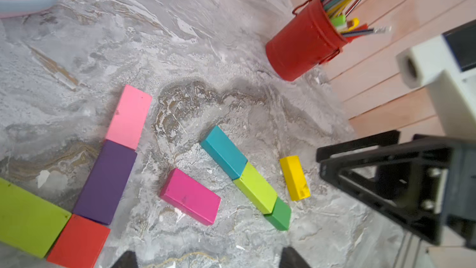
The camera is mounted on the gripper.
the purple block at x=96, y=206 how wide The purple block at x=96, y=206: about 28 mm.
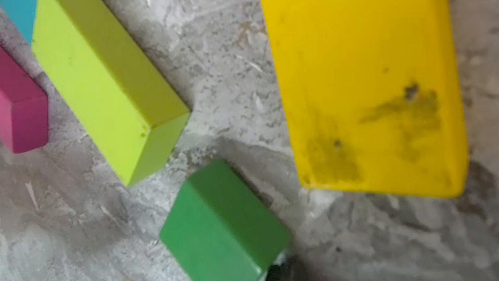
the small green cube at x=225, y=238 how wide The small green cube at x=225, y=238: about 30 mm.
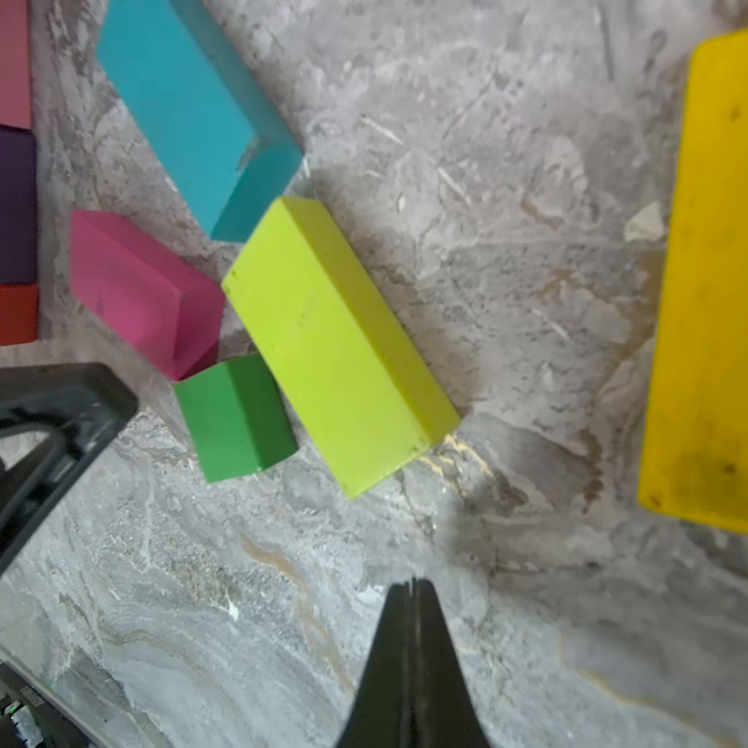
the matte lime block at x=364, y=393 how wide The matte lime block at x=364, y=393: about 32 mm.
